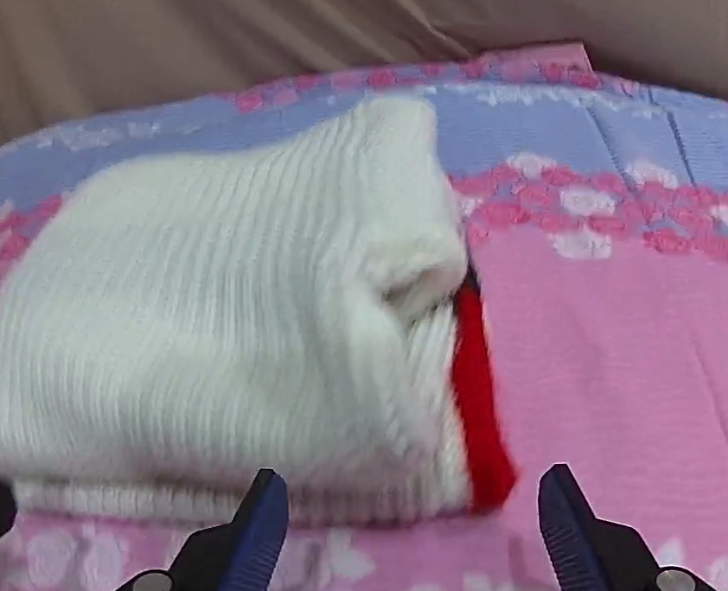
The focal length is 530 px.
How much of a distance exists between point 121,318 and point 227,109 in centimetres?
45.6

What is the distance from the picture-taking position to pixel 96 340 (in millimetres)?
173

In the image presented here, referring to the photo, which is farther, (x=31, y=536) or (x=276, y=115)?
(x=276, y=115)

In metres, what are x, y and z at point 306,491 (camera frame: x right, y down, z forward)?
(-0.019, 0.060, 0.158)

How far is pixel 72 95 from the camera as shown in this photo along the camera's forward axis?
2.025ft

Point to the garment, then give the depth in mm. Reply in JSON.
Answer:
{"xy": [213, 320], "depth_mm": 177}

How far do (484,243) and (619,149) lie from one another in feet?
0.584

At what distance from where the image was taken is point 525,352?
0.736ft

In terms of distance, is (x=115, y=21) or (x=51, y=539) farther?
(x=115, y=21)

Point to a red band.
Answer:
[482,407]

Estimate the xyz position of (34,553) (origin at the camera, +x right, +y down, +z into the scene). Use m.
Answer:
(-0.134, 0.097, 0.163)

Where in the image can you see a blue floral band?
(672, 139)

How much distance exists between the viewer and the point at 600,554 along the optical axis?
0.077 m

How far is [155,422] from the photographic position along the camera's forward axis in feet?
0.503

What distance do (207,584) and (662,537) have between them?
146 mm

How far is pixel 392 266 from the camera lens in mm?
156

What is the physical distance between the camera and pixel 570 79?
0.524 meters

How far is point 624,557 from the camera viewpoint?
2.95 inches

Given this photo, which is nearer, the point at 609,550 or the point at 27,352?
the point at 609,550

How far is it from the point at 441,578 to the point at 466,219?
22.3 cm
